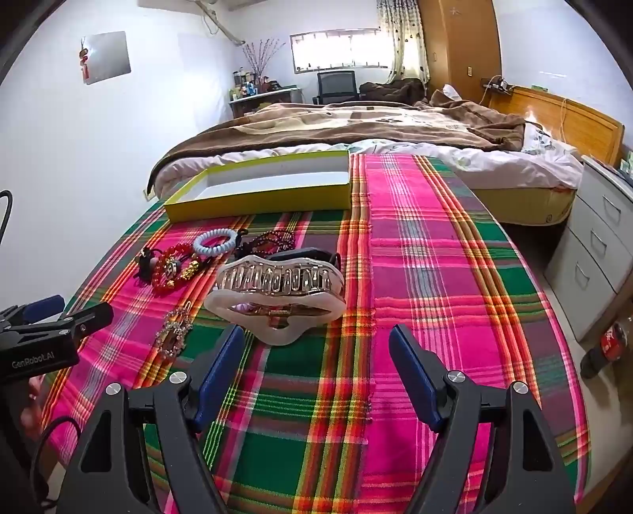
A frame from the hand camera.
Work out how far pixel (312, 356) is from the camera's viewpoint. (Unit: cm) 15cm
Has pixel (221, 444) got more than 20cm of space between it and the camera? no
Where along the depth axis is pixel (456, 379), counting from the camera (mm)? 68mm
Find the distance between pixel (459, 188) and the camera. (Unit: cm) 31cm
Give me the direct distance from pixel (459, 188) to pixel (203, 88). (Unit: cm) 246cm
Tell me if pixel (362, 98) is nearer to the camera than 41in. no
